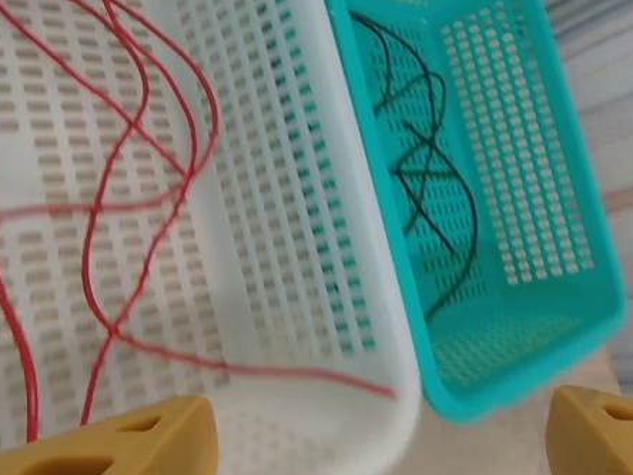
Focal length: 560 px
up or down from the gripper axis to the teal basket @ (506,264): down
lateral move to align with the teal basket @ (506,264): right 0.120 m
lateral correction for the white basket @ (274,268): left
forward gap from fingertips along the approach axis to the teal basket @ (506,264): 0.369 m
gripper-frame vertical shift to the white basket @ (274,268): down 0.093 m
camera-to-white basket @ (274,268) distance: 0.310 m
